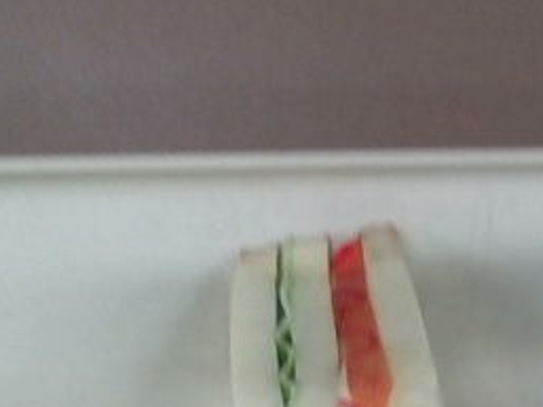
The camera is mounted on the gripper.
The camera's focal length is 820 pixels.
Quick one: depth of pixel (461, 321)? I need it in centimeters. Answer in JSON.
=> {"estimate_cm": 23.9}
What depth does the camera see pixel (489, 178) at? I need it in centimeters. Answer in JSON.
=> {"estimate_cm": 23.8}
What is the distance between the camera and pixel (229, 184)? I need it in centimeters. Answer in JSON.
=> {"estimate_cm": 23.9}
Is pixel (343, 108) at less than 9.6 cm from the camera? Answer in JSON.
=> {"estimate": false}
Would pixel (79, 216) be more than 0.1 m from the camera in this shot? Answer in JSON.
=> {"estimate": true}
